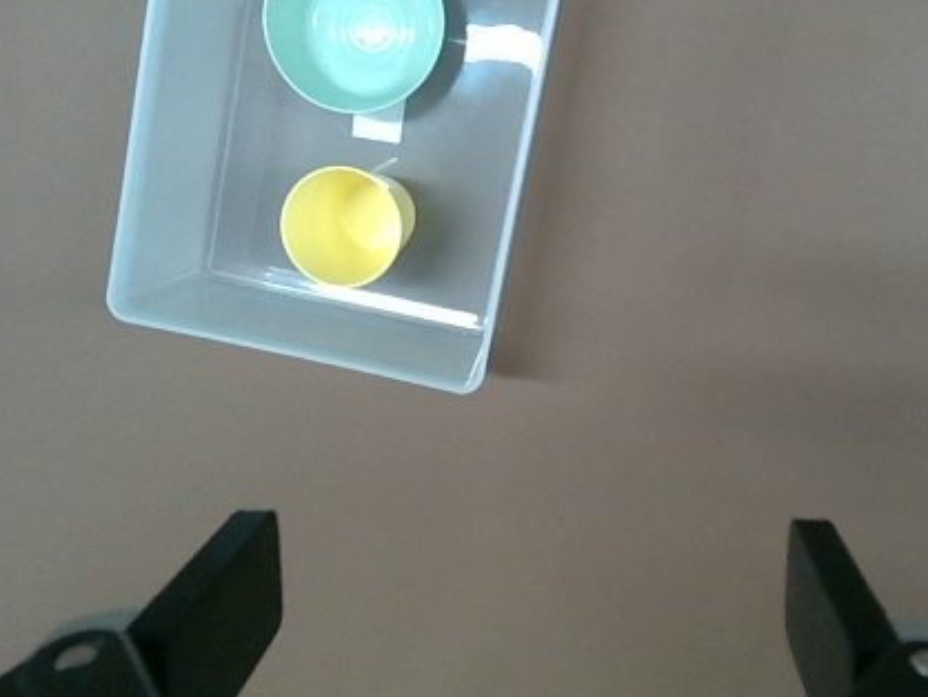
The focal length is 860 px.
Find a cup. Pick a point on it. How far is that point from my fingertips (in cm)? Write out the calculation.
Where the fingertips would meet: at (536, 565), depth ≈ 16.4 cm
Cup: at (349, 218), depth ≈ 57.7 cm
Ahead = object depth − fingertip depth = 57.7 − 16.4 = 41.3 cm
Right of the fingertips ≈ -15.1 cm
Down from the fingertips ≈ -7.7 cm
Distance = √(ahead² + right² + down²) = √(41.3² + (-15.1)² + (-7.7)²) = 44.6 cm
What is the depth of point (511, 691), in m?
0.65
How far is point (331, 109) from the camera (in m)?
0.61
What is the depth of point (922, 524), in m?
0.63
